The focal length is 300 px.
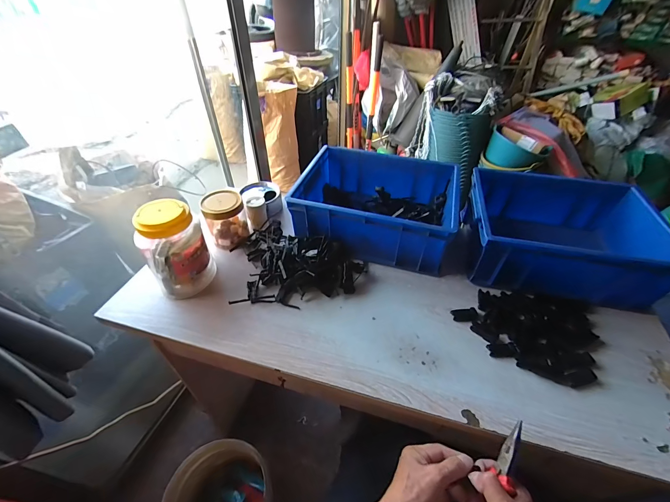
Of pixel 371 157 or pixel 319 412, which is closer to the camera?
pixel 371 157

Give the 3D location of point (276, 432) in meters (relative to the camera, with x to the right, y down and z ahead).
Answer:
(-0.212, 0.663, 1.092)

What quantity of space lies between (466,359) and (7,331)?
2.316ft

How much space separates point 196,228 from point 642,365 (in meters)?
0.80

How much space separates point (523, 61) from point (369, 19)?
3.422 ft

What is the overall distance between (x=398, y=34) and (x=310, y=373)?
7.123 feet

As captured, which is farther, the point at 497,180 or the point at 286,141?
the point at 286,141

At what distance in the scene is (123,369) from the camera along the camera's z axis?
3.727ft

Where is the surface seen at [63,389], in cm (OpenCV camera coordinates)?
(-47.3, 24.2, 53.0)

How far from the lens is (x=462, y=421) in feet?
1.40

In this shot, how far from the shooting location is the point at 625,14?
152.0 centimetres

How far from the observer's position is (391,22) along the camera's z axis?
185.7 centimetres

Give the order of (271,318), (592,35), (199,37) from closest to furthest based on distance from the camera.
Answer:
1. (271,318)
2. (592,35)
3. (199,37)

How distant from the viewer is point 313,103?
6.771 feet

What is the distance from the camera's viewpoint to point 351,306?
0.57m

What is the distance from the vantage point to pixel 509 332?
0.52m

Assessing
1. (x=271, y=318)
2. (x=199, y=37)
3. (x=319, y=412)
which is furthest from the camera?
(x=199, y=37)

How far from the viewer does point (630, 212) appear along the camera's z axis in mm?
604

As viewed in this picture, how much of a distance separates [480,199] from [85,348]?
81.5cm

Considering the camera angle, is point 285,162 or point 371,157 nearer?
point 371,157

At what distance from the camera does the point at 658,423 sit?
1.378ft

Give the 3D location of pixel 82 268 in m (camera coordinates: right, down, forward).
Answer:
(-0.841, 0.061, 1.022)

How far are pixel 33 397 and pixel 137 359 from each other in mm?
769
